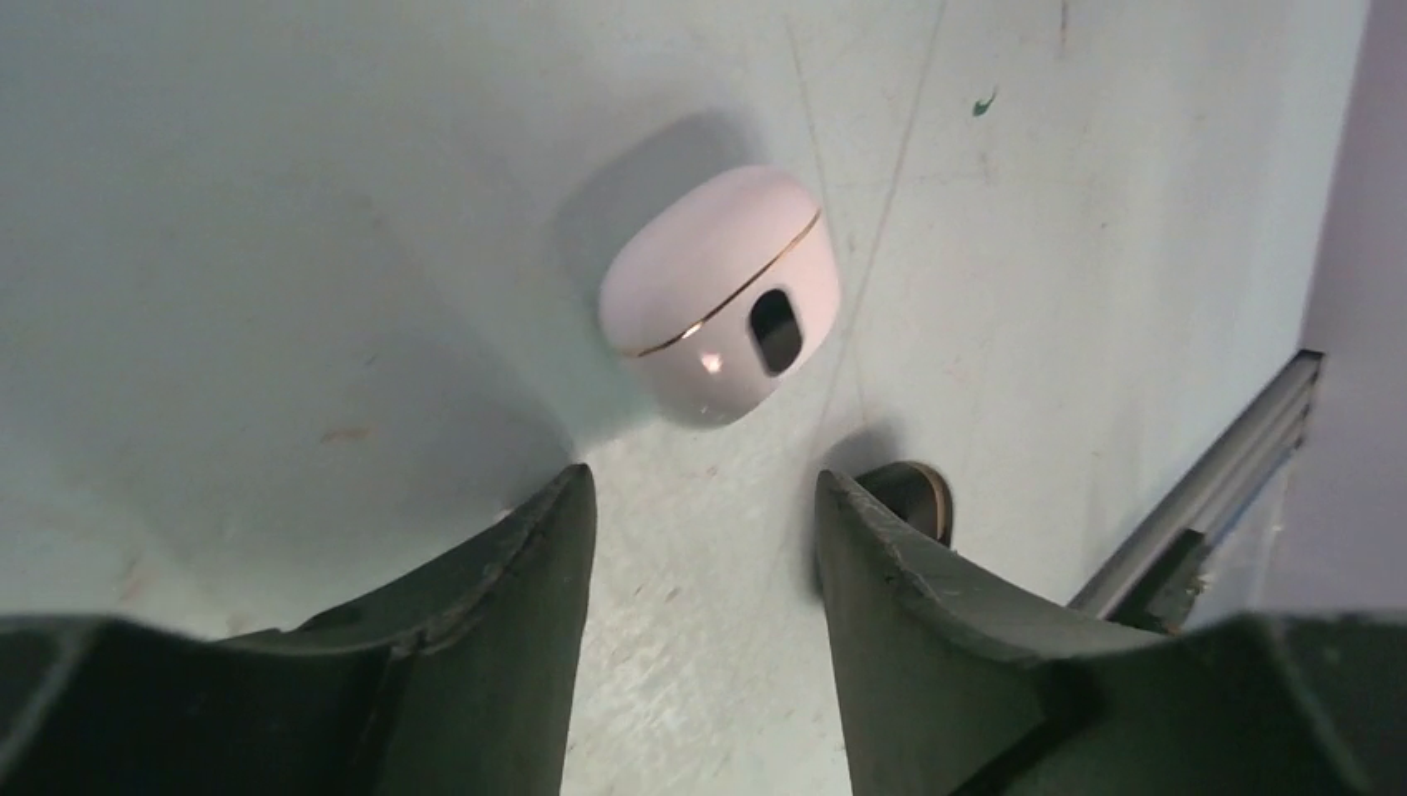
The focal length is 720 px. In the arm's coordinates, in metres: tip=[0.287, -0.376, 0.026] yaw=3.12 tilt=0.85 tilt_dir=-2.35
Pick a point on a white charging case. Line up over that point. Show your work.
White charging case: at (720, 289)
Where the gripper would land: (648, 458)
Gap right in the picture ≈ 0.001 m
Gap up in the picture ≈ 0.041 m
Picture right, in the arm's axes = (cos(yaw), sin(yaw)) = (cos(3.12), sin(3.12)) = (-1.000, 0.022)
Picture up, in the arm's axes = (-sin(yaw), cos(yaw)) = (-0.022, -1.000)
Move = gap right × picture right + gap up × picture up = 0.001 × (-1.000, 0.022) + 0.041 × (-0.022, -1.000) = (-0.002, -0.041) m
Goal = tip + move = (0.287, -0.376) + (-0.002, -0.041) = (0.285, -0.417) m
Distance to move = √((-0.002)² + (-0.041)²) = 0.041 m
Already lined up (within 0.02 m)? 0.041 ≥ 0.02, so no
